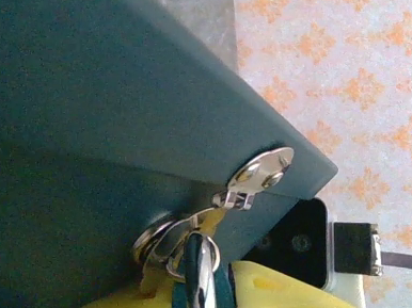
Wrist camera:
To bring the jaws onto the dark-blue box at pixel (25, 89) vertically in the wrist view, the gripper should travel 55mm up.
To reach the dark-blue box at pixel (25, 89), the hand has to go left.
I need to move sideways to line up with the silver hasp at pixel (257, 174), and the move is 12mm to the right.
